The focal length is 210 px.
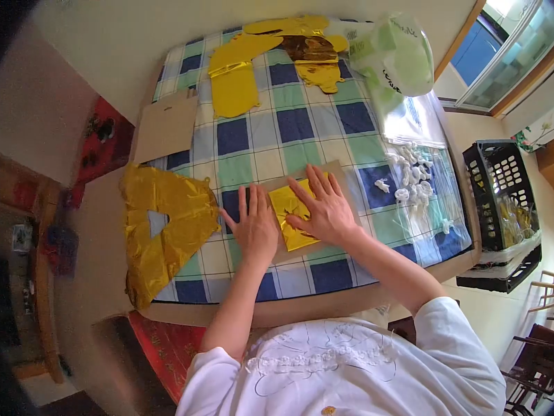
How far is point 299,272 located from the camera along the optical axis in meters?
0.393

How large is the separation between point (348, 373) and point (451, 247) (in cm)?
37.7

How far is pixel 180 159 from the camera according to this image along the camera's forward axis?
18.34 inches

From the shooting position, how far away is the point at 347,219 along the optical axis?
37.9cm

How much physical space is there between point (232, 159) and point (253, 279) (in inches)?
10.07

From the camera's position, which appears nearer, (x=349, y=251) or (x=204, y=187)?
(x=349, y=251)

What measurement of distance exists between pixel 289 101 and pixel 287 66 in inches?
5.50

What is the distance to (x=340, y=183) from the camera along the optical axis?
16.53 inches

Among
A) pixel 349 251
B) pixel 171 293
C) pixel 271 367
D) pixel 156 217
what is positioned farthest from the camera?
pixel 156 217

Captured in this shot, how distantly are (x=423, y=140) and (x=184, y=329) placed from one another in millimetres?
932

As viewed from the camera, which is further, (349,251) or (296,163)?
(296,163)

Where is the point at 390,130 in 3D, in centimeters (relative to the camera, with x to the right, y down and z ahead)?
(26.4, -18.2, 42.5)

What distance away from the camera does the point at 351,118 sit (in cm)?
45.0

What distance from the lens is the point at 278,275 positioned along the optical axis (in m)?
0.395

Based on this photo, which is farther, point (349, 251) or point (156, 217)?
point (156, 217)

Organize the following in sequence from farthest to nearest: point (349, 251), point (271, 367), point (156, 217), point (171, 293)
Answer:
1. point (156, 217)
2. point (171, 293)
3. point (349, 251)
4. point (271, 367)

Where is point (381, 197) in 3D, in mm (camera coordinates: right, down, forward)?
(216, -23, 406)

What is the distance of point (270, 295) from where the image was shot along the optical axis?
38.9cm

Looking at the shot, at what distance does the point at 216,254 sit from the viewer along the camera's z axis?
414 millimetres

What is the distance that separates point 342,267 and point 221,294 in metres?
0.249

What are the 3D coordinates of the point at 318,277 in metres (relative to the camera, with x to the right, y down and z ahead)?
(0.078, 0.134, 0.387)

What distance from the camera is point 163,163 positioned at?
47.3 cm

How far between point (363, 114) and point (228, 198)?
0.370m
